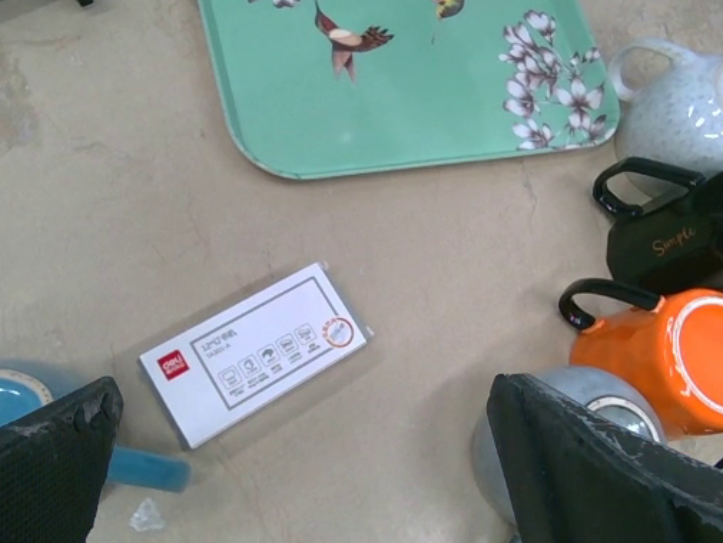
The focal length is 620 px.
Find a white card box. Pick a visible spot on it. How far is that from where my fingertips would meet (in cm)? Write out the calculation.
Where the fingertips would meet: at (317, 389), depth ≈ 14.8 cm
White card box: at (251, 351), depth ≈ 32.7 cm
Ahead = object depth - fingertip depth = 32.7 - 14.8 = 17.9 cm
Right of the fingertips ≈ -4.5 cm
Down from the fingertips ≈ 1.0 cm
Distance = √(ahead² + right² + down²) = √(17.9² + (-4.5)² + 1.0²) = 18.5 cm
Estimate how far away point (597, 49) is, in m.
0.518
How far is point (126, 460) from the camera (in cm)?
26.1
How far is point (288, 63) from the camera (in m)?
0.428
